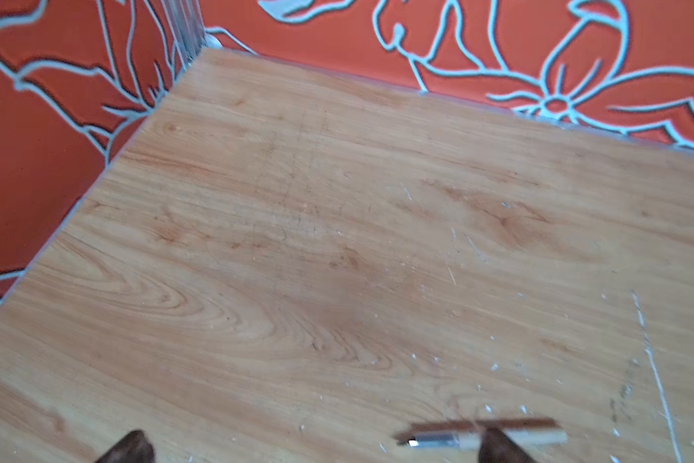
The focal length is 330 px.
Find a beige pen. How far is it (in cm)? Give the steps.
Location: (442, 440)
Opposite edges: (394, 436), (565, 431)
Size in the image = √((565 − 394)² + (436 − 431)²) = 171 px
True size ≈ 12.3 cm
Distance from the camera = focal length × true size ÷ size in the image = 330 × 12.3 ÷ 171 = 23.7 cm
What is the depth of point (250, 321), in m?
0.294
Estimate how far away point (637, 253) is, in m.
0.319
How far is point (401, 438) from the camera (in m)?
0.251
